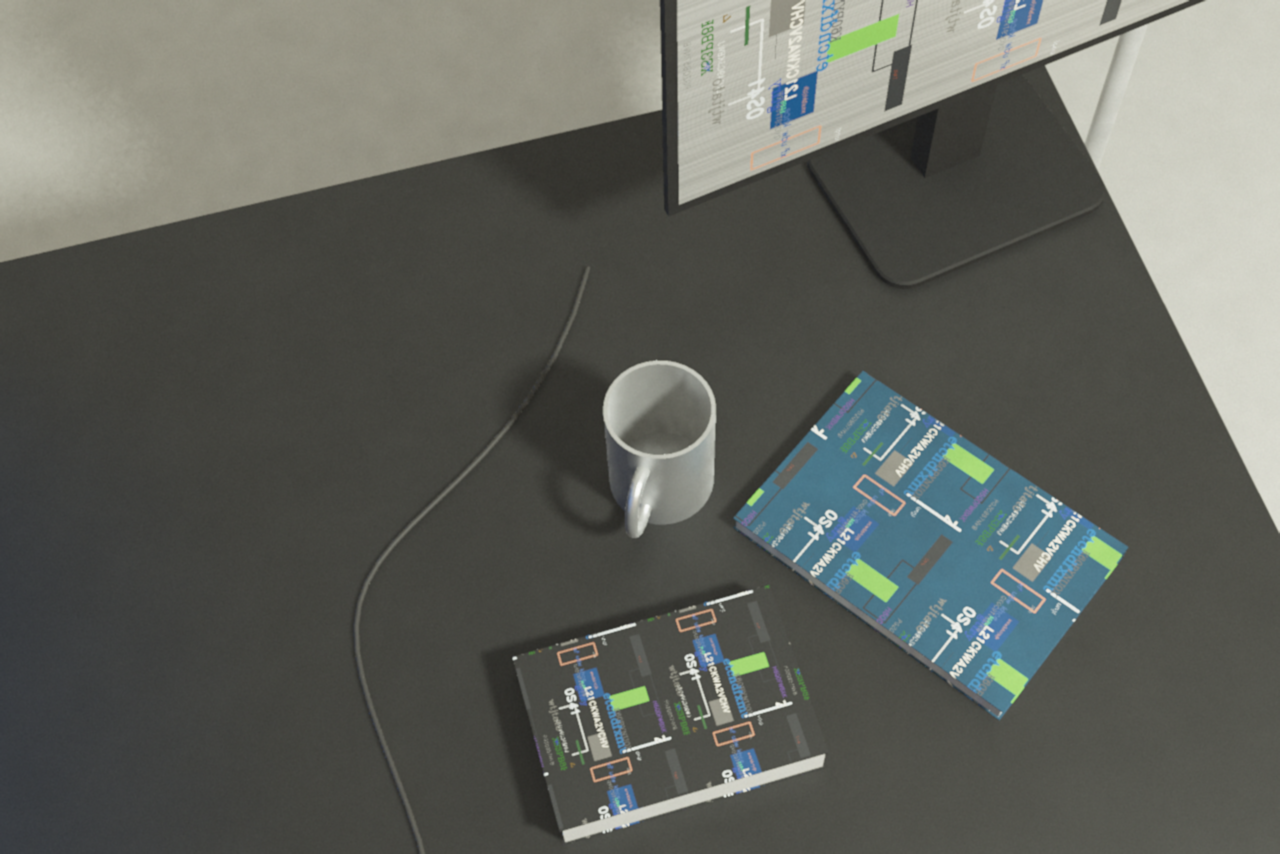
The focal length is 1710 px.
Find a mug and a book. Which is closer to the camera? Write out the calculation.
Mug: at (659, 426), depth ≈ 136.5 cm
Book: at (669, 713), depth ≈ 122.8 cm
Comparison: 122.8 < 136.5
Closer to the camera: book
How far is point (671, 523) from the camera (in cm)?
133.9
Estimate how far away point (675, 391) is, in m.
1.312
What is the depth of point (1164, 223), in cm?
235.6
